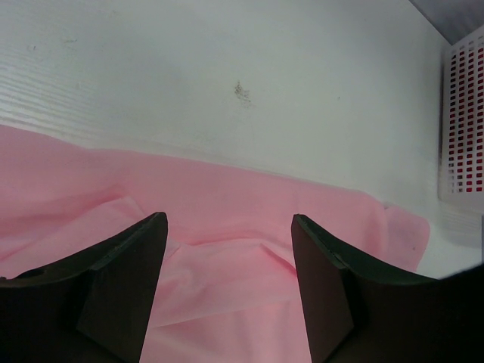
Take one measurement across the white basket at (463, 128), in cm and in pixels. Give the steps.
Physical span ≈ 27.6 cm
Edge pixels: (461, 40), (461, 206)
Span in pixels = 206 − 40 = 166 px
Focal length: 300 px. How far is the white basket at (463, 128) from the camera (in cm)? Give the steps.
Distance = focal length × physical span / span in pixels = 300 × 27.6 / 166 = 49.9 cm
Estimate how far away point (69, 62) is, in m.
0.183
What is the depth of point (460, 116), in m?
0.463
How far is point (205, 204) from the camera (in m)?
0.231
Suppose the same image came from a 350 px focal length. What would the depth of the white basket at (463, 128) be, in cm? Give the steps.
Distance = focal length × physical span / span in pixels = 350 × 27.6 / 166 = 58.2 cm
